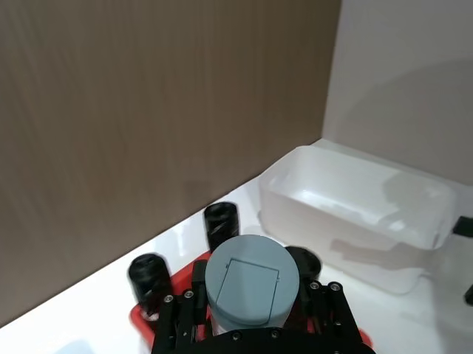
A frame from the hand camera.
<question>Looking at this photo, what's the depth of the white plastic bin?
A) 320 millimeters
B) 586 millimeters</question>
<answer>B) 586 millimeters</answer>
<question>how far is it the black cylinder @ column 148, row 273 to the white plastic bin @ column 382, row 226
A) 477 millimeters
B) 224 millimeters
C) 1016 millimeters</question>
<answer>A) 477 millimeters</answer>
